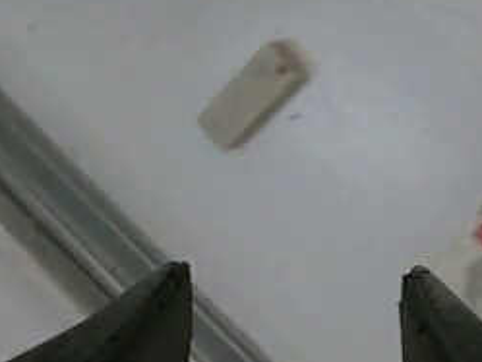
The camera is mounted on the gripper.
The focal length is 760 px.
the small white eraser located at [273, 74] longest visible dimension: 2 inches.
